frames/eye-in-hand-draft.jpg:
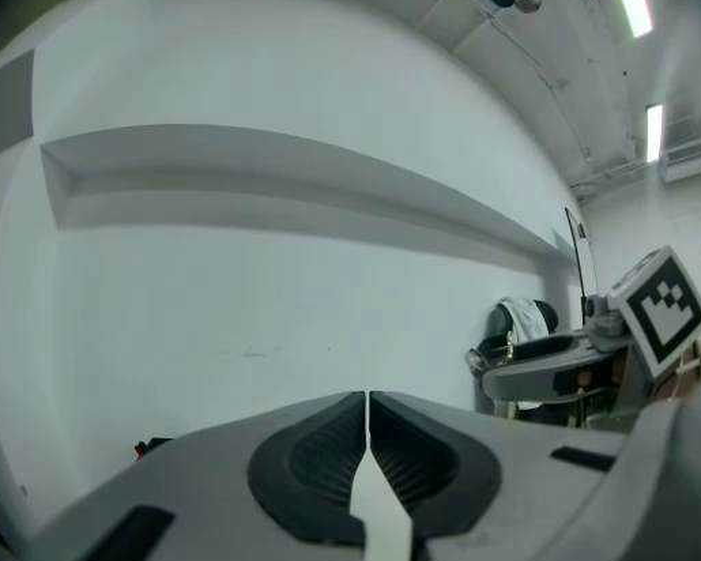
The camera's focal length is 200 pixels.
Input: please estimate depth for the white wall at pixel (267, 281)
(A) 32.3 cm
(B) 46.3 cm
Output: (B)
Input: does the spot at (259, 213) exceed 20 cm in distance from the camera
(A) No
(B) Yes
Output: (B)
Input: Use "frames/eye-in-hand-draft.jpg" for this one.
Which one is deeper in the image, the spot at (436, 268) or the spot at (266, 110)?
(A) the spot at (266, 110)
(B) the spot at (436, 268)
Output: (B)
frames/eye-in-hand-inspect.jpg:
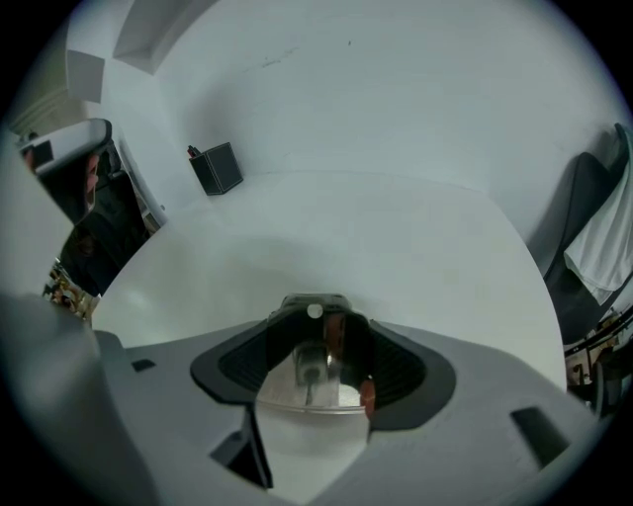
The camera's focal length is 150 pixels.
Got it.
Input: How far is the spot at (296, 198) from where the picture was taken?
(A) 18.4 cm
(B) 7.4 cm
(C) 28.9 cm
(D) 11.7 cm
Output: (C)
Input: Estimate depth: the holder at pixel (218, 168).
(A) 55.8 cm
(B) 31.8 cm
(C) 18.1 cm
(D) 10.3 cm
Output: (B)
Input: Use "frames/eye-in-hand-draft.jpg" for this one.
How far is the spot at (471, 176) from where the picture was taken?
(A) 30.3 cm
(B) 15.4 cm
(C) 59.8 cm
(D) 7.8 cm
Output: (C)
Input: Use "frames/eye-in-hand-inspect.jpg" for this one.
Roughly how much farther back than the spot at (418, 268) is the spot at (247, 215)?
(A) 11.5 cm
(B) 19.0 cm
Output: (A)
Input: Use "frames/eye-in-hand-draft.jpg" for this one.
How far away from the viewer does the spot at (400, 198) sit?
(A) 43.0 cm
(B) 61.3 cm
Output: (B)
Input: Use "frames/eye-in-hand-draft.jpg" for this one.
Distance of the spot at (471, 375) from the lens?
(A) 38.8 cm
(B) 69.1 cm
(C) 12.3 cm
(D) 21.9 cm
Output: (B)
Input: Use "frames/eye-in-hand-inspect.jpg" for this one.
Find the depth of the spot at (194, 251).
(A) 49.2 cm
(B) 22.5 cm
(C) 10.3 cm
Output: (B)
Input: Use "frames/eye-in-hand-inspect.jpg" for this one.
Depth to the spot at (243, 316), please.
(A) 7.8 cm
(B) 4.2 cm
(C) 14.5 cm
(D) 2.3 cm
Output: (C)
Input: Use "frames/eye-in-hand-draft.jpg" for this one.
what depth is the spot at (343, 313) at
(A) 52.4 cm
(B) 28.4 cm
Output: (A)
